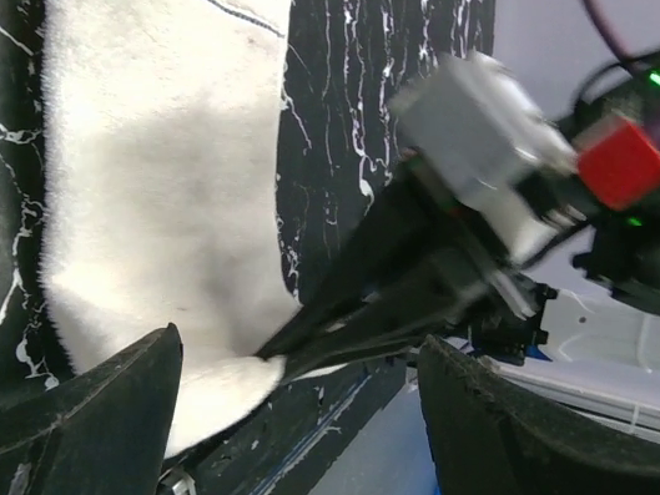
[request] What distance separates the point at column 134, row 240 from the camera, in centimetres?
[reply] 24.5 centimetres
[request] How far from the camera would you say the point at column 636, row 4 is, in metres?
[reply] 0.684 metres
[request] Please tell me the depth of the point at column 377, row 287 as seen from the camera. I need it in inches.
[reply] 9.2 inches
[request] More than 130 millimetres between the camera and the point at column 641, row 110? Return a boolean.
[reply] True
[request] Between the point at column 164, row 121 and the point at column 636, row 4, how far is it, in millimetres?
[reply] 675 millimetres
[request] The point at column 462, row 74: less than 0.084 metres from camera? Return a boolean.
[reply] False
